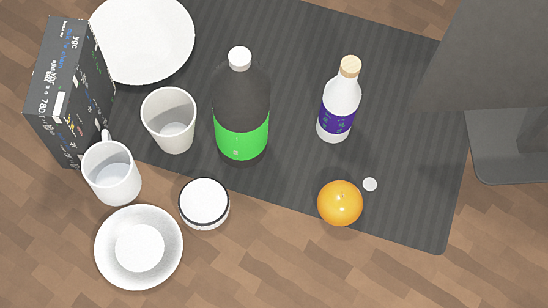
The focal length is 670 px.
Depth comparison between the bottle at <240, 109> and the can at <203, 203>: which is farther? can
Depth comparison between the plate at <143, 38> and pixel <125, 183>: which is farther? plate at <143, 38>
Depth comparison between the cup at <170, 118> and pixel <88, 23>: which is farther? cup at <170, 118>
How much distance separates the camera from pixel <191, 243> in centimeters? 111.3
Could you estimate how far pixel <506, 139> is from the camera in centimeters? 119.1
